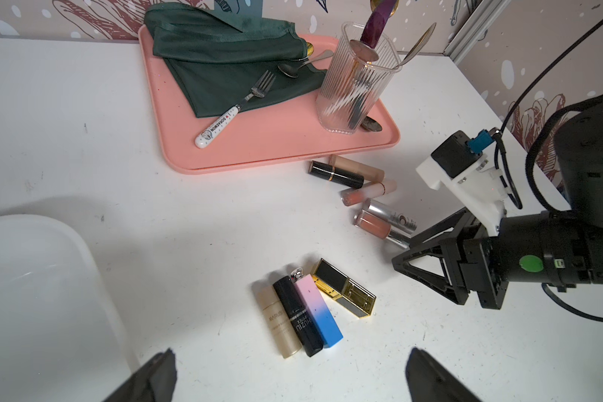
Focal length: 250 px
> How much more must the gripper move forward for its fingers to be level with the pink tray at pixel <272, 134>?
320 mm
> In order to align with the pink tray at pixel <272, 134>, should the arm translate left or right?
left
